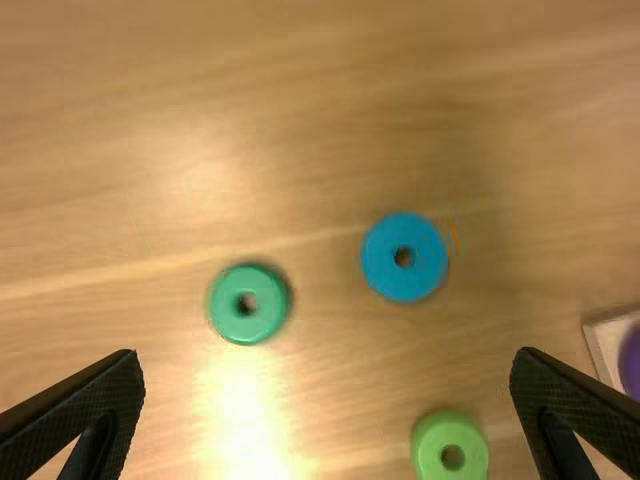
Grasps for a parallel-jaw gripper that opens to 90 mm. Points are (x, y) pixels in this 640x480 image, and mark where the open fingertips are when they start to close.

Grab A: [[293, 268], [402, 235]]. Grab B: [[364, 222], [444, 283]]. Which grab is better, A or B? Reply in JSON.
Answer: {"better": "B", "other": "finger_hits_object"}

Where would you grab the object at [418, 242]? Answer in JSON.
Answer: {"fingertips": [[386, 202], [412, 313]]}

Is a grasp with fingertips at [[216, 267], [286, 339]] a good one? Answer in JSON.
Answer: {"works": true}

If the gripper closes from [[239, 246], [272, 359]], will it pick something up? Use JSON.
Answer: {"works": true}

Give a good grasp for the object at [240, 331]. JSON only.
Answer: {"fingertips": [[231, 255], [271, 352]]}

